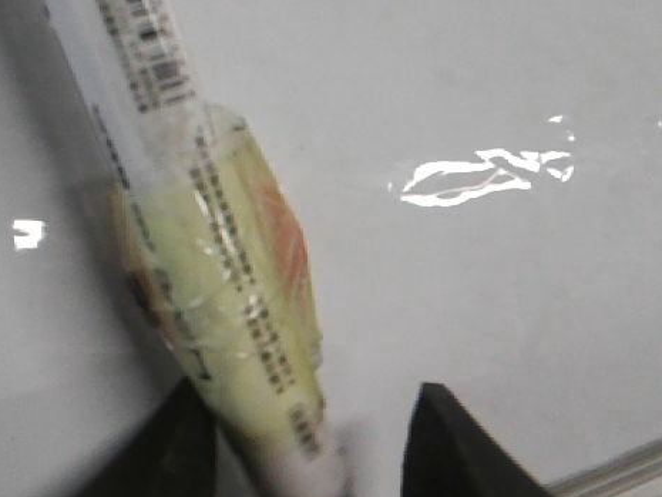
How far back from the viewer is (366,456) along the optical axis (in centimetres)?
13.0

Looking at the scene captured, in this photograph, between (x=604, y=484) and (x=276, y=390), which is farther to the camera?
(x=604, y=484)

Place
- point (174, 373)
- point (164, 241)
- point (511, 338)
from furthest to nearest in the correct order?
point (511, 338) → point (174, 373) → point (164, 241)

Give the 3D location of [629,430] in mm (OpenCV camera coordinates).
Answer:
(67, 41, 163)

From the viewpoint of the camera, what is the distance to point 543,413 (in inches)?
5.93

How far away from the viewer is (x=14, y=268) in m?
0.10

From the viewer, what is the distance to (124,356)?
10.8 centimetres

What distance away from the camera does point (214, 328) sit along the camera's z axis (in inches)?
3.70

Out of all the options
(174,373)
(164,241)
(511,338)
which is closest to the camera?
(164,241)

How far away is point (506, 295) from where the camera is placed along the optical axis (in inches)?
5.75

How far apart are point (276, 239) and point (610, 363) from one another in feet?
0.31

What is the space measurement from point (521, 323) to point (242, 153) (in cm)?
7.7

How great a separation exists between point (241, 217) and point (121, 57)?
0.083 feet

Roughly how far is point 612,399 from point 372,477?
0.06 m

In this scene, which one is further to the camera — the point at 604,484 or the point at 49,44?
the point at 604,484

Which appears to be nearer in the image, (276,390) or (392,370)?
(276,390)

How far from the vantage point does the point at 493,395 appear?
144 mm

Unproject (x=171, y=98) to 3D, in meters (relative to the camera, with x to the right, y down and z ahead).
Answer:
(-0.021, -0.019, 0.090)

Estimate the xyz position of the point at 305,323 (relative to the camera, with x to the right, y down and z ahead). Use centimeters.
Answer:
(-0.4, 1.2, 10.8)

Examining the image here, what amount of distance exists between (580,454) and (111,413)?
0.10 m

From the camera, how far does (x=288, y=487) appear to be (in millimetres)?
105

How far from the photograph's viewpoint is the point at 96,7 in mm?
87
